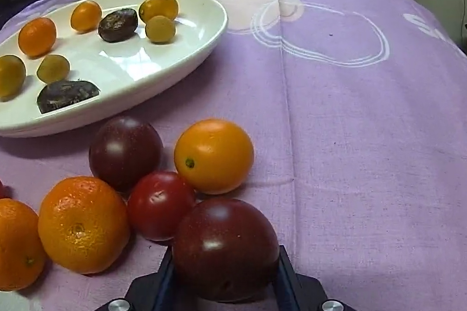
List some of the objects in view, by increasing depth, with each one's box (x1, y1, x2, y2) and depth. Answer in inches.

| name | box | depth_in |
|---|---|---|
| red cherry tomato | [128, 171, 197, 241] | 4.6 |
| dark brown dried date | [37, 80, 99, 114] | 6.0 |
| yellow green fruit | [37, 54, 70, 84] | 7.3 |
| yellow green fruit | [145, 16, 176, 44] | 8.8 |
| dark brown dried date | [98, 8, 138, 43] | 9.1 |

